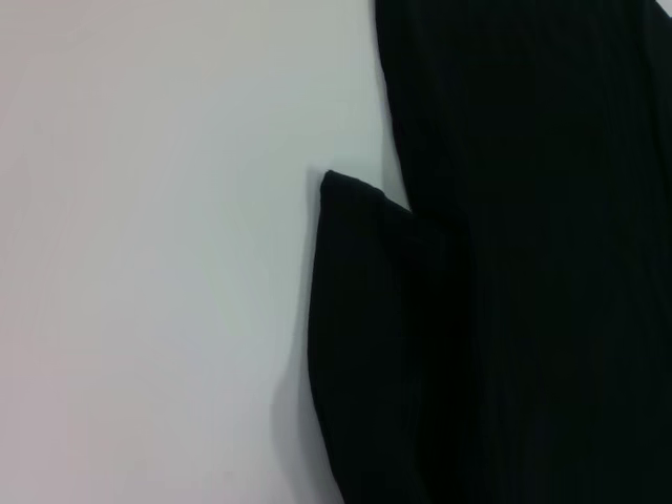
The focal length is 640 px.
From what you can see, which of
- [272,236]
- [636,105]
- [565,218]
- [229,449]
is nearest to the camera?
[229,449]

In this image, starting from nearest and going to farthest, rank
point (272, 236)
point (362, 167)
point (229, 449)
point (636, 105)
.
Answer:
1. point (229, 449)
2. point (272, 236)
3. point (362, 167)
4. point (636, 105)

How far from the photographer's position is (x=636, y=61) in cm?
54.1

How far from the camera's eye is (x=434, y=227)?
0.259m

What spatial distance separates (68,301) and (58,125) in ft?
0.179

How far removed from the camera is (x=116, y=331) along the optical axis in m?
0.173

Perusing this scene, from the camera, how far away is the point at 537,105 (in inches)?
15.43

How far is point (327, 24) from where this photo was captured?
11.59 inches

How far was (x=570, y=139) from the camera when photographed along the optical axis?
40.5cm

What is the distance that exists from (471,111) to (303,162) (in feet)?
0.436

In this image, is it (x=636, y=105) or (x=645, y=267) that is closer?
(x=645, y=267)

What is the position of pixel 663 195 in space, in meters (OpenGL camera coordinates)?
(0.239, 0.043, -0.462)

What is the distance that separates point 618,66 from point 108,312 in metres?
0.473

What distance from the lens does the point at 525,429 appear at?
26.0 cm

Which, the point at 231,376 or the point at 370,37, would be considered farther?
the point at 370,37

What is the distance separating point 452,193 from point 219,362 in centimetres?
14.2

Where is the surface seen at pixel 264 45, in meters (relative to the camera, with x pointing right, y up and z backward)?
(-0.026, 0.085, -0.261)

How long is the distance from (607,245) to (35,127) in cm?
31.4

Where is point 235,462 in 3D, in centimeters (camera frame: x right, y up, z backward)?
(-2.6, -5.8, -18.0)

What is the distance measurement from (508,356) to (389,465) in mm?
88

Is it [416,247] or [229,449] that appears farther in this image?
[416,247]

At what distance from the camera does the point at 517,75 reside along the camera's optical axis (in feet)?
1.282

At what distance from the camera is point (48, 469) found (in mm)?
150
